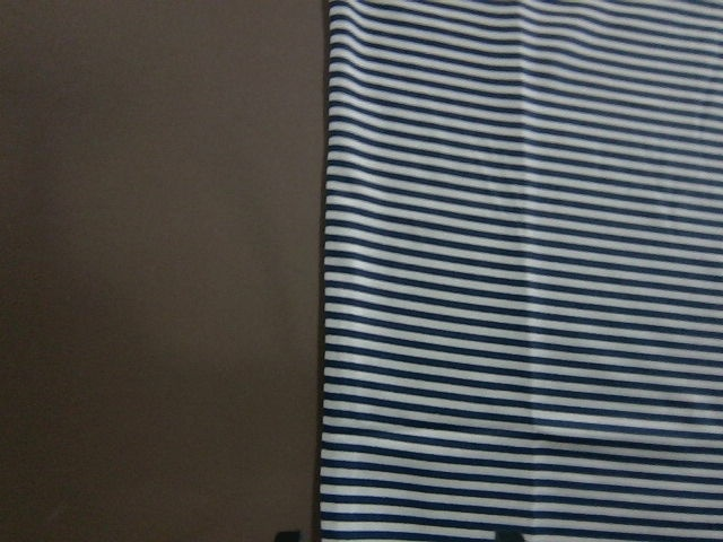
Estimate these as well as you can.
Prompt: I need the depth offset of the point at 703,136 relative to the point at 294,413, please.
Response: 0.038 m

Prompt: Tell me the distance from the viewpoint to the point at 400,357.
Response: 0.214 m

Prompt: Where along the depth axis is the point at 173,90, counting from the camera?
Response: 0.215 m

